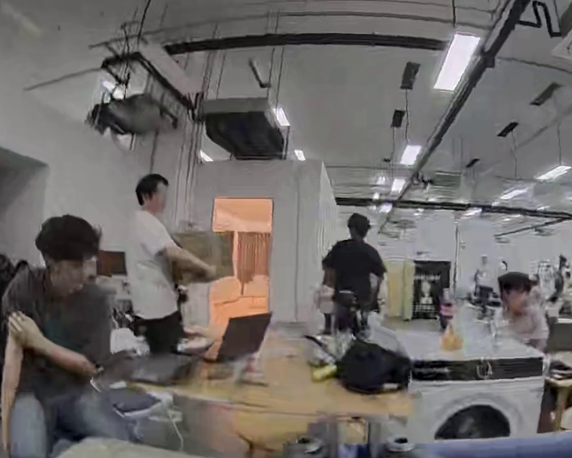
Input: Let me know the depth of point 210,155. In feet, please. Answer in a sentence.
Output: The estimated depth of point 210,155 from the camera is 22.3 feet.
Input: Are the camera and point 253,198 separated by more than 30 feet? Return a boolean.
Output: False
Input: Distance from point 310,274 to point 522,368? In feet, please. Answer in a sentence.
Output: Measured in 3D, the distance from point 522,368 to point 310,274 is 17.0 feet.
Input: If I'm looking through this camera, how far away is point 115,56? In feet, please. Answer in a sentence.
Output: Point 115,56 appears at a camera distance of 13.6 feet.
